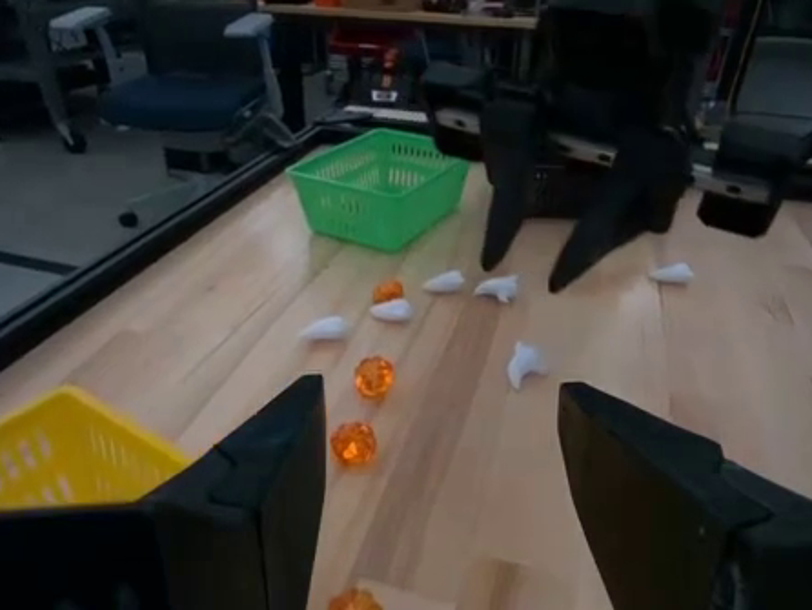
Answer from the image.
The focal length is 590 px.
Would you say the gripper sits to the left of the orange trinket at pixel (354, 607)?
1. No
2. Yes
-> 1
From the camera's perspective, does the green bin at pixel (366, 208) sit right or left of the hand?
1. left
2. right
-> 1
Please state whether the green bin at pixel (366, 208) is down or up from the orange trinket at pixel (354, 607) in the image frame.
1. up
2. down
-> 1
